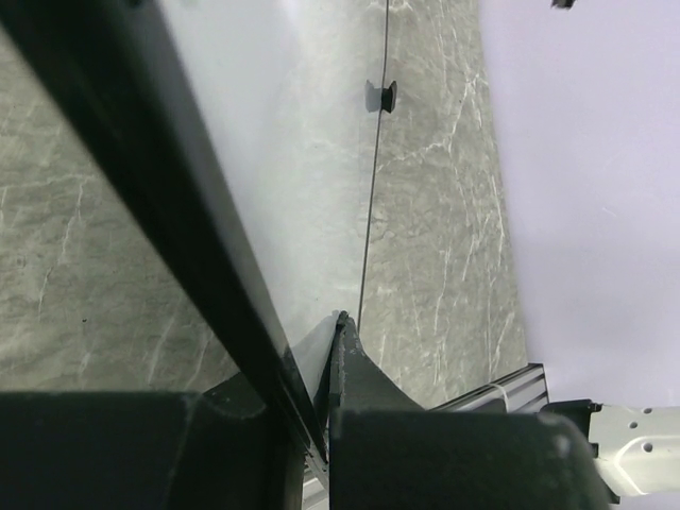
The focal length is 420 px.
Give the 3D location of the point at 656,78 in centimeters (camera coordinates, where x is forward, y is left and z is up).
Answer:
(60.3, -46.6, 26.4)

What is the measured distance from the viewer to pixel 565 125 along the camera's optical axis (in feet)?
2.252

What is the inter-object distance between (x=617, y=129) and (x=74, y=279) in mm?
737

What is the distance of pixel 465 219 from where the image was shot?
0.580 m

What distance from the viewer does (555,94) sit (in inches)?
27.53

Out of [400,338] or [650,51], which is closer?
[400,338]

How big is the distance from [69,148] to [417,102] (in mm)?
414

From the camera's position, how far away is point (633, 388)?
0.619 meters

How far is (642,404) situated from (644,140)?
0.392 meters

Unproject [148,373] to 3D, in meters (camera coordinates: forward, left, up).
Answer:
(0.242, 0.112, -0.068)

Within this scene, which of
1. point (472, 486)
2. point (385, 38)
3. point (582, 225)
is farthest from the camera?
point (582, 225)

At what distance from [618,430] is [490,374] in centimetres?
21.7

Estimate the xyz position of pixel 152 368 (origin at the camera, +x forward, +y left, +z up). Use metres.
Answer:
(0.245, 0.110, -0.065)

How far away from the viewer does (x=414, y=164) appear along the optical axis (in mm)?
501

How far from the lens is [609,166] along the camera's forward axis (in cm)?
64.2

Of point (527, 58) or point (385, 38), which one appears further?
point (527, 58)

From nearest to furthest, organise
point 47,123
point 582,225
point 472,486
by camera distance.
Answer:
point 472,486
point 47,123
point 582,225

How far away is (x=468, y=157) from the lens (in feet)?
2.029

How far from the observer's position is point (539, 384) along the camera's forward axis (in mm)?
687

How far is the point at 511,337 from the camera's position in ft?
2.094

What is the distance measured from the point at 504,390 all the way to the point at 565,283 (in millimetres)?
228

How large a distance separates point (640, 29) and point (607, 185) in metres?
0.233
